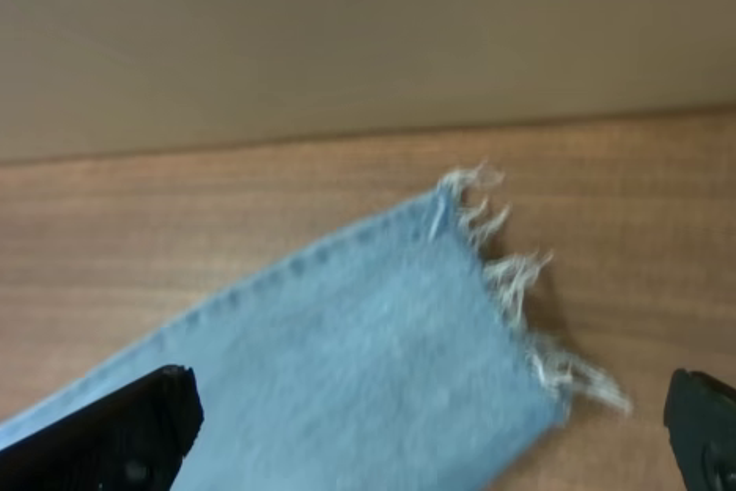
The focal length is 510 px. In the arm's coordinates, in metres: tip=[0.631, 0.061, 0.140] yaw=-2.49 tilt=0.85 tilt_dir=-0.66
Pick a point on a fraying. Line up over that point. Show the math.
Fraying: pixel (565, 372)
Spot straight below the gripper: (525, 404)
Gap right in the picture ≈ 0.018 m
Gap up in the picture ≈ 0.012 m
Picture right, in the arm's axes = (cos(yaw), sin(yaw)) = (cos(-2.49), sin(-2.49)) = (-0.795, -0.606)
Picture up, in the arm's axes = (-sin(yaw), cos(yaw)) = (0.606, -0.795)
Move = gap right · picture right + gap up · picture up = 0.018 · (-0.795, -0.606) + 0.012 · (0.606, -0.795) = (-0.007, -0.020) m
New position = tip + move = (0.631, 0.061) + (-0.007, -0.020) = (0.624, 0.041) m
Distance to move = √((-0.007)² + (-0.020)²) = 0.021 m
Lined up before moving (within 0.02 m)? 0.021 ≥ 0.02, so no
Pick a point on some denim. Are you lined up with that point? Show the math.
Denim: pixel (382, 386)
Spot straight below the gripper: (525, 404)
Gap right in the picture ≈ -0.068 m
Gap up in the picture ≈ 0.008 m
Picture right, in the arm's axes = (cos(yaw), sin(yaw)) = (cos(-2.49), sin(-2.49)) = (-0.795, -0.606)
Picture up, in the arm's axes = (-sin(yaw), cos(yaw)) = (0.606, -0.795)
Move = gap right · picture right + gap up · picture up = -0.068 · (-0.795, -0.606) + 0.008 · (0.606, -0.795) = (0.059, 0.035) m
New position = tip + move = (0.631, 0.061) + (0.059, 0.035) = (0.690, 0.096) m
Distance to move = √(0.059² + 0.035²) = 0.069 m
Lined up (within 0.02 m)? 0.069 ≥ 0.02, so no
